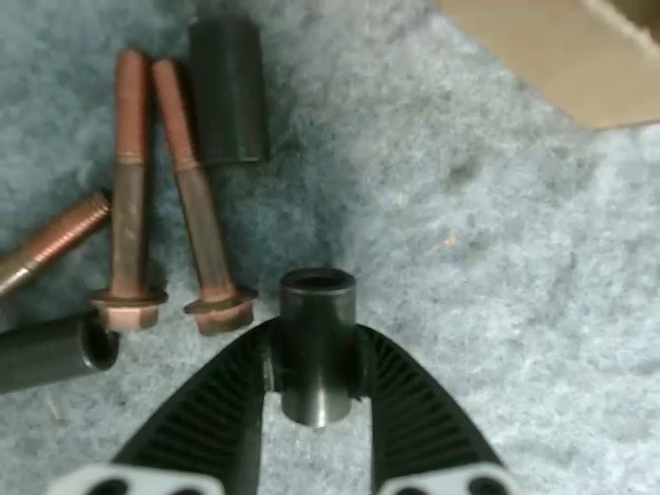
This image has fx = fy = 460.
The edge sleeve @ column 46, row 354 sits 130 mm from the camera.
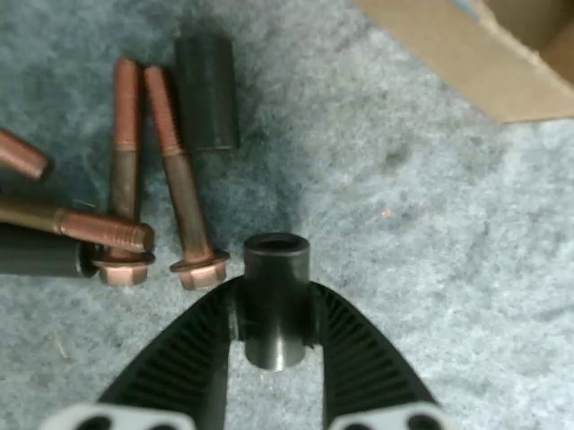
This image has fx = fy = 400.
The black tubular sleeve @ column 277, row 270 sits 111 mm from the camera.
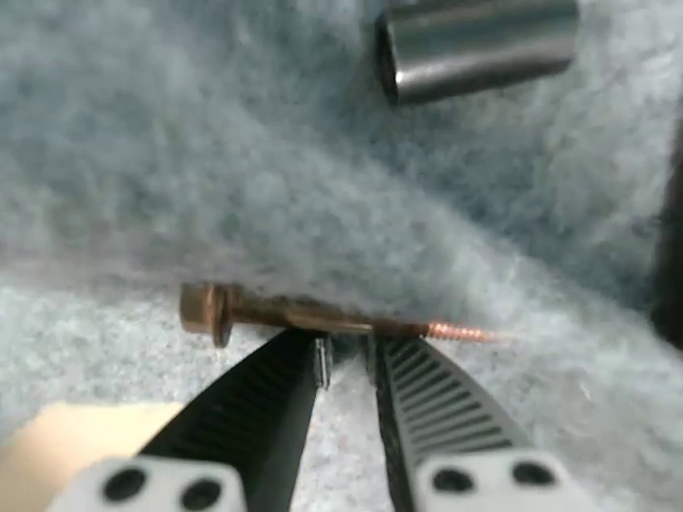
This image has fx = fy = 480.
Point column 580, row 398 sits 124 mm from the camera.
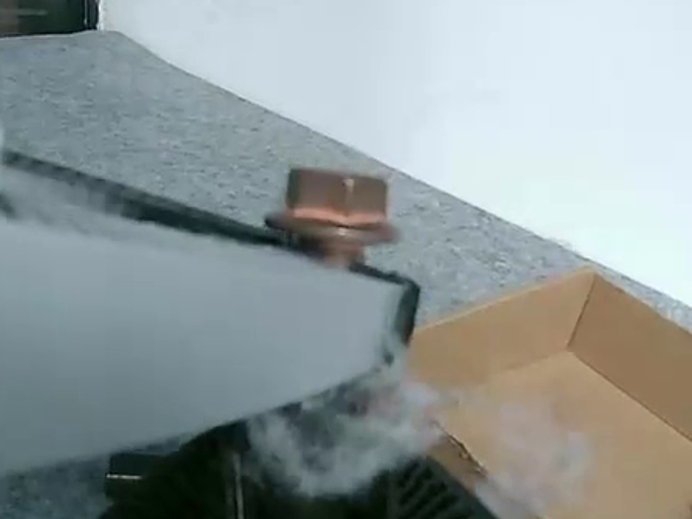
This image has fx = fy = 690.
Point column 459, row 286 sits 440 mm from the camera.
